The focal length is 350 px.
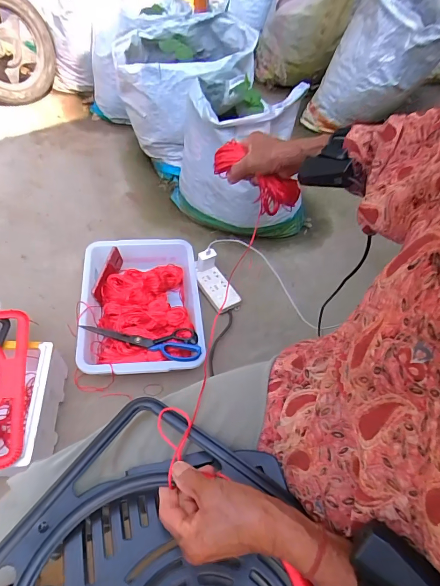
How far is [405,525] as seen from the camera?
10.00 inches

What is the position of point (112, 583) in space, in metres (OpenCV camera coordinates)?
(-0.100, 0.274, 0.288)

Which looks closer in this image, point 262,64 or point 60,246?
point 60,246

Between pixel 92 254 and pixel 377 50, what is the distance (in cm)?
131.4

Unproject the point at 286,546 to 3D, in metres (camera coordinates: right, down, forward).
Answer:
(0.054, 0.205, 0.260)

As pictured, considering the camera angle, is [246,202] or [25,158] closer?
[246,202]

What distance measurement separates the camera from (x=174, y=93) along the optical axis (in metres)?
1.19

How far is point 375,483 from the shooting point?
0.26m

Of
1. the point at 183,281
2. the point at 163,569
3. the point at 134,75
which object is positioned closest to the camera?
the point at 163,569

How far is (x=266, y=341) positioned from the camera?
96.8cm

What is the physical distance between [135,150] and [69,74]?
554 millimetres

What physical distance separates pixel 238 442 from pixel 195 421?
0.06 meters

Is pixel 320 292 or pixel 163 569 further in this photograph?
pixel 320 292

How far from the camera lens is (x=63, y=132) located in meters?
1.54

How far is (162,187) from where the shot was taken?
137.7cm

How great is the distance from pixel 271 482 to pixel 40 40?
2.01m

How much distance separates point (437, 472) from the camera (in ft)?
0.70

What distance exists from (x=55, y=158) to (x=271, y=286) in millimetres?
1027

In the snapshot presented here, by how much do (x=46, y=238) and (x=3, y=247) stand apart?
0.436ft

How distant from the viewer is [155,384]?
0.85 meters

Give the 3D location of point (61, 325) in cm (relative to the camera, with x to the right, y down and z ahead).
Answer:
(-46.5, 9.8, 98.1)

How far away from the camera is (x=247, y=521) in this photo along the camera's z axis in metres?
0.27

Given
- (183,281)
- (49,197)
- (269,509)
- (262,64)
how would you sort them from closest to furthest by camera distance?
(269,509) → (183,281) → (49,197) → (262,64)
